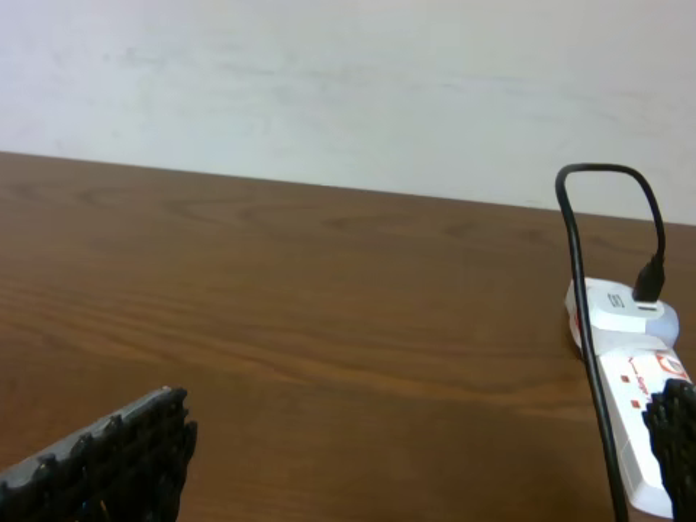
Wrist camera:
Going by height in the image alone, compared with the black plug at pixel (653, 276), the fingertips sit lower.
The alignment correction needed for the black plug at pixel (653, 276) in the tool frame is 17.1 centimeters to the right and 7.7 centimeters down.
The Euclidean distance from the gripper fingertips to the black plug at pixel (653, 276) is 29.3 centimeters.
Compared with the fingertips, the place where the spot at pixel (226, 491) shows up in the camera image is lower.
